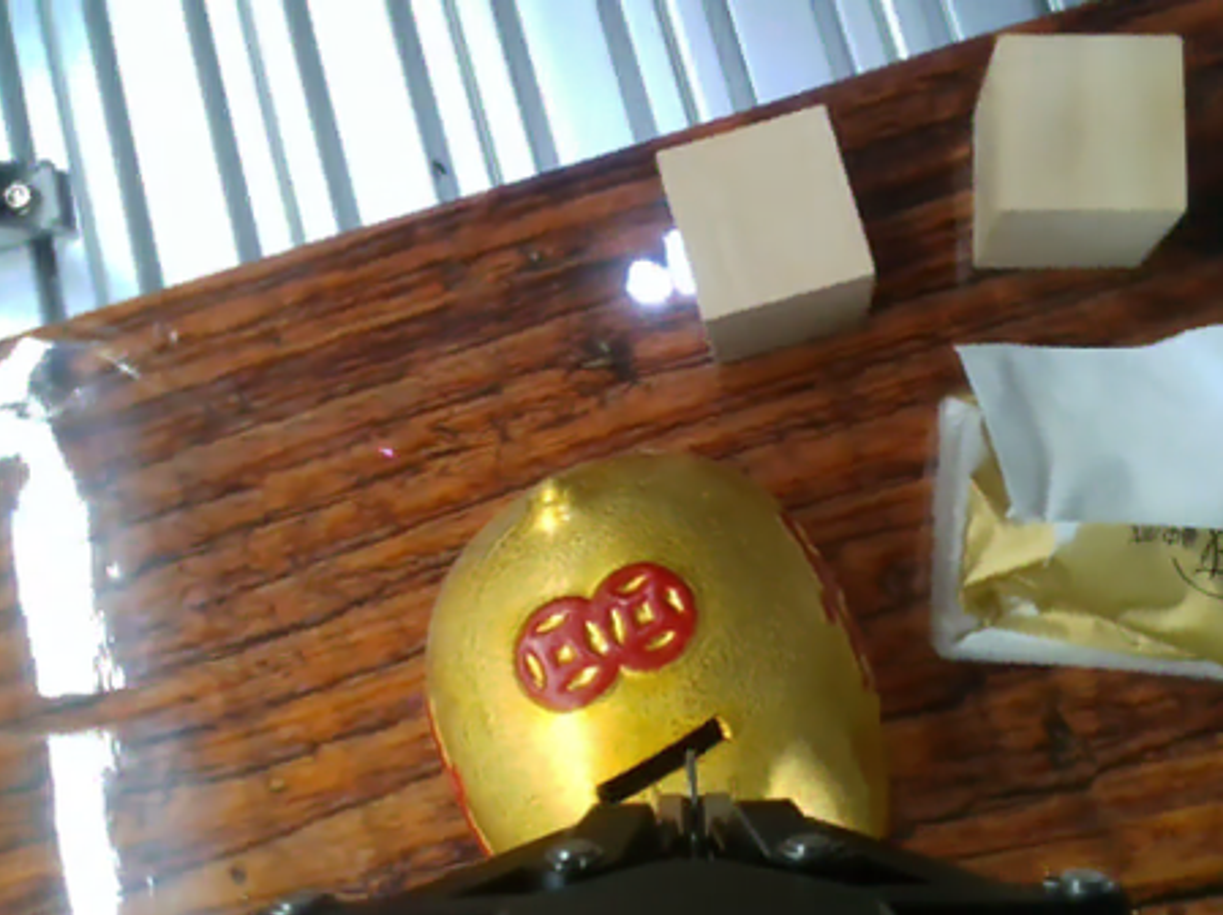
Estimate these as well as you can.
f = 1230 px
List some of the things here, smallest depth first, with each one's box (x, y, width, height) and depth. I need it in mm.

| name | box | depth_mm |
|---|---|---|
| gold piggy bank | [428, 455, 460, 397] | 318 |
| wooden cube | [656, 106, 218, 256] | 402 |
| wooden cube | [972, 35, 216, 235] | 405 |

